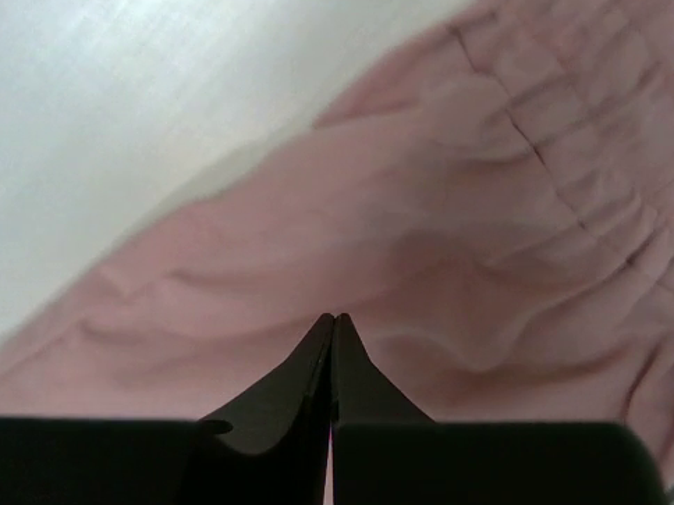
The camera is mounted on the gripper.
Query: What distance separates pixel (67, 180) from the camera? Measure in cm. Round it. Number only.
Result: 20
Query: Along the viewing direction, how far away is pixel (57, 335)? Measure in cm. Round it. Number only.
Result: 22
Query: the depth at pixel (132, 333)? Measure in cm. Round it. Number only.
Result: 21
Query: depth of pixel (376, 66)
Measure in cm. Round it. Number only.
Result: 18
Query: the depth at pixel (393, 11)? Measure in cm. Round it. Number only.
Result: 17
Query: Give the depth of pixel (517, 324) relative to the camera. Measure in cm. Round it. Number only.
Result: 20
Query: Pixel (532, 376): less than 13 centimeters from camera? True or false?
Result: False
